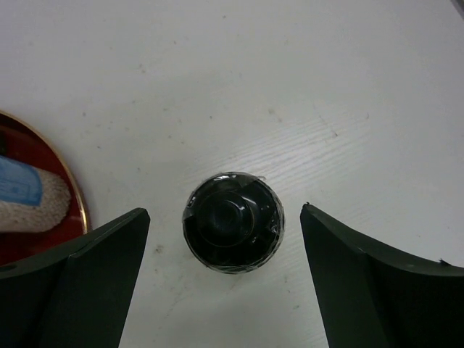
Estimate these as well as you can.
### How far are the pincers' tips from the black-lidded jar at (x=234, y=220)?
About 0.7 cm.

### Determine the left-right offset of the red tray at (x=27, y=148) from the fingertips.
20.2 cm left.

### Quick check: fingertips to the red tray at (x=27, y=148), along the approach axis, how far?
About 12.5 cm.

